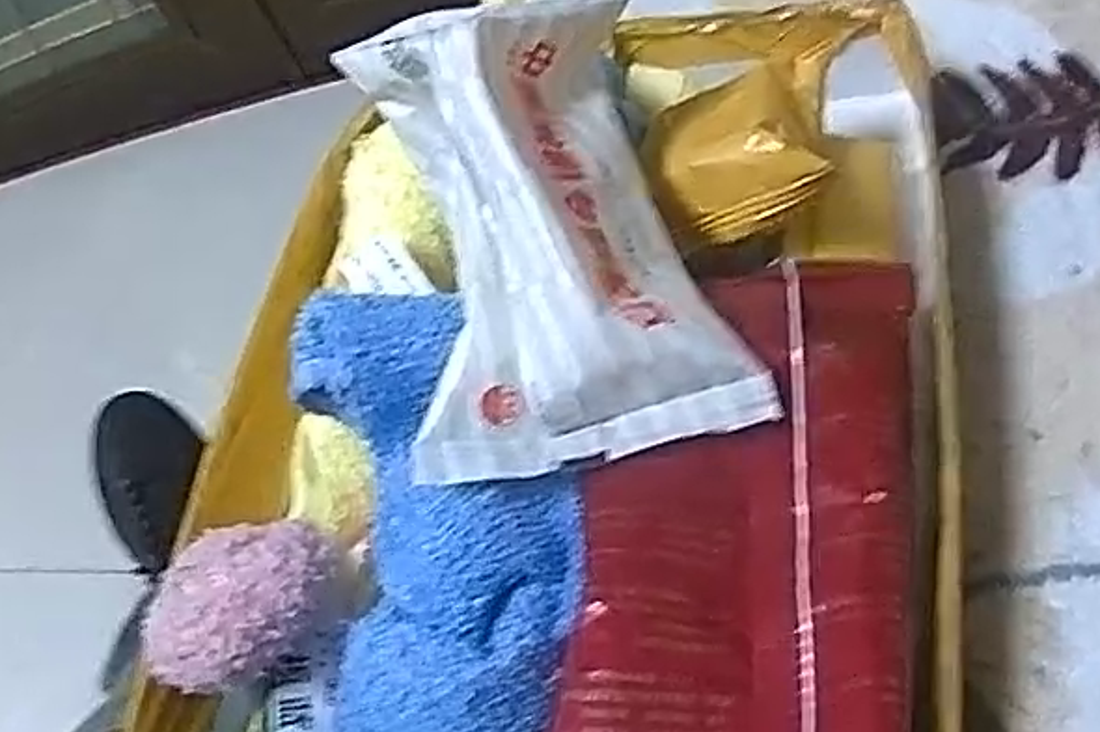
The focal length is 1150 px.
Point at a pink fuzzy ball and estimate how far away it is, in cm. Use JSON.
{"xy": [247, 604], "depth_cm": 24.6}
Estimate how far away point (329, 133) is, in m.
1.371
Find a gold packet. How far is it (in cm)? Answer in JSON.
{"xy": [750, 157], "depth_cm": 25.5}
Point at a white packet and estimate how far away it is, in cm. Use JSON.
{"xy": [563, 231], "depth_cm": 22.6}
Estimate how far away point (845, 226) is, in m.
0.272
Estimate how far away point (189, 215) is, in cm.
139.1
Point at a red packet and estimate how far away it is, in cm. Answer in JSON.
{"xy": [722, 669], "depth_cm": 20.0}
